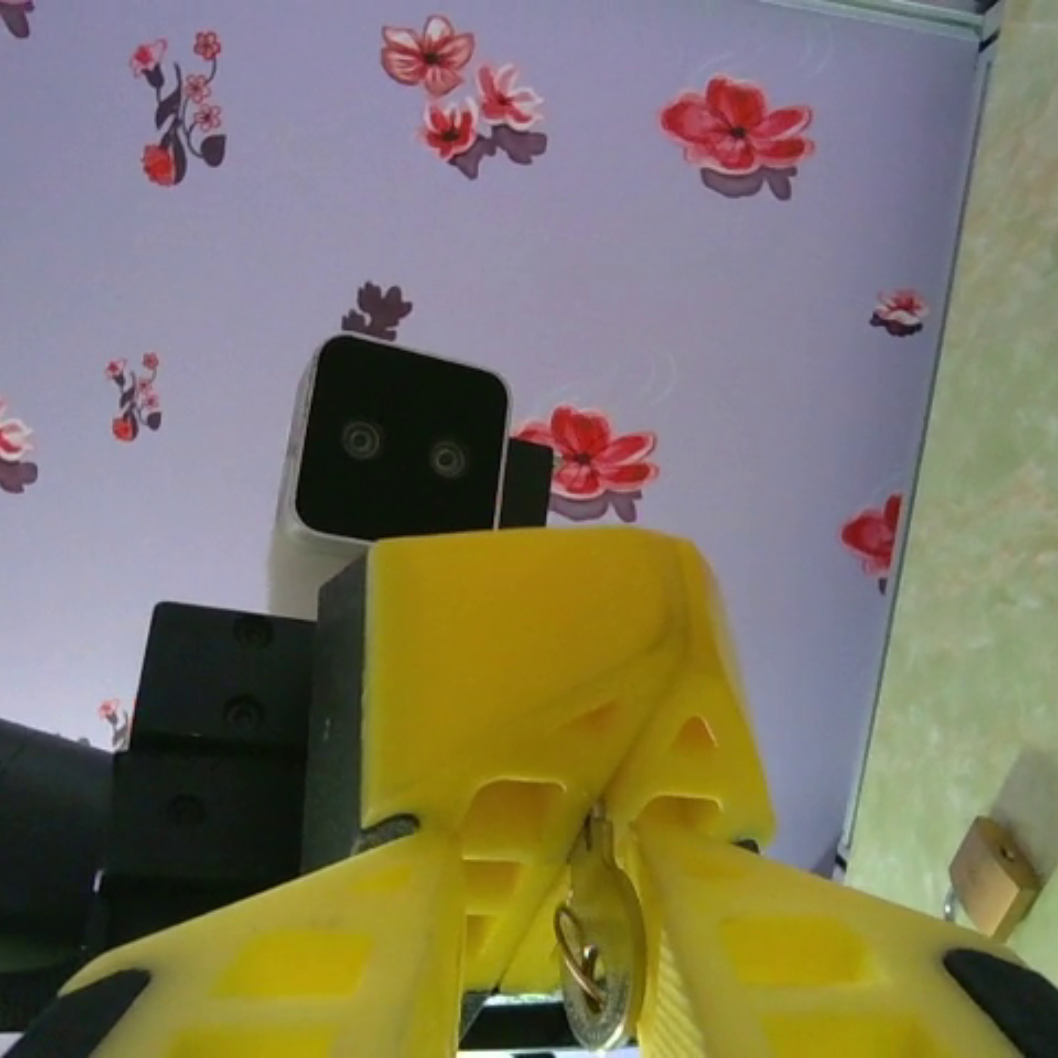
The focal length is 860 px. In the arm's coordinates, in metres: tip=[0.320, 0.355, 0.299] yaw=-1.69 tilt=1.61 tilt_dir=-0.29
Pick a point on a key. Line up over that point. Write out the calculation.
Key: pixel (600, 937)
Where the gripper would land: (542, 867)
Gap right in the picture ≈ -0.006 m (as if seen from straight overhead; perspective puts the point's pixel right of the landing spot)
Gap up in the picture ≈ -0.004 m
Picture right, in the arm's axes = (cos(yaw), sin(yaw)) = (cos(-1.69), sin(-1.69)) = (-0.119, -0.993)
Picture up, in the arm's axes = (-sin(yaw), cos(yaw)) = (0.993, -0.119)
Move = gap right × picture right + gap up × picture up = -0.006 × (-0.119, -0.993) + (-0.004) × (0.993, -0.119) = (-0.003, 0.006) m
Goal = tip + move = (0.320, 0.355) + (-0.003, 0.006) = (0.317, 0.361) m
Length of the move = √((-0.003)² + 0.006²) = 0.007 m
Lined up already (within 0.02 m)? 0.007 < 0.02, so yes
